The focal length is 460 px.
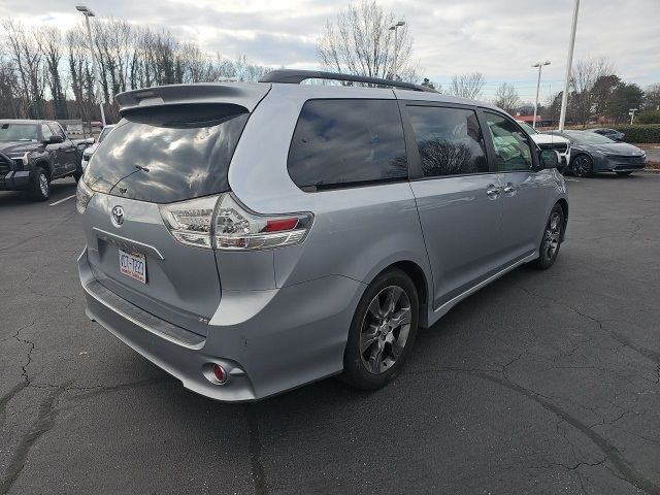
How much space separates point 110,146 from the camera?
2.92m

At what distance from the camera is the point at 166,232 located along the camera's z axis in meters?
2.24

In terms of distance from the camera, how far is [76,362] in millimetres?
3316

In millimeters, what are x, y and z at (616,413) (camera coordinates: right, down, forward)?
(1674, 968, 2684)

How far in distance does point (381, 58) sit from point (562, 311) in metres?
21.2

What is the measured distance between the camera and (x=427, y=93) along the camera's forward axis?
344 cm

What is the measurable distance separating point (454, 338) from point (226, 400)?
6.80ft

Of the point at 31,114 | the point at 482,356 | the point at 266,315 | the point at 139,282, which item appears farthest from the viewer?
the point at 31,114

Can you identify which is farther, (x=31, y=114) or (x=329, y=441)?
(x=31, y=114)

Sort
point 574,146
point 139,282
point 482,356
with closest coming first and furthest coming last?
point 139,282, point 482,356, point 574,146

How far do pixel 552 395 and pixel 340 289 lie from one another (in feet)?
5.16

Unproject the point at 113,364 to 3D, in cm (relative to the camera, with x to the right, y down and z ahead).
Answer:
(-154, 84, 328)

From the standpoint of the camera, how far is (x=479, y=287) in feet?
12.6

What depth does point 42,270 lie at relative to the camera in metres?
5.46

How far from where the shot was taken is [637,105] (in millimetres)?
61625

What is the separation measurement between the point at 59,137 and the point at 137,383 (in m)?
11.2

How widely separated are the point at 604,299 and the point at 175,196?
4.09m

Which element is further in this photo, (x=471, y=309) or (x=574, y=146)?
(x=574, y=146)

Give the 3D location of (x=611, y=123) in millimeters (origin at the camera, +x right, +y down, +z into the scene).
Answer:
(35977, -15909, 58719)

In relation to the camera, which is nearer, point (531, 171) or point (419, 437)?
point (419, 437)

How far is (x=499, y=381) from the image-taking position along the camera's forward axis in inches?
120

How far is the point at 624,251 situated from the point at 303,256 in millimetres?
5593

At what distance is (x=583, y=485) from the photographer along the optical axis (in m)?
2.16
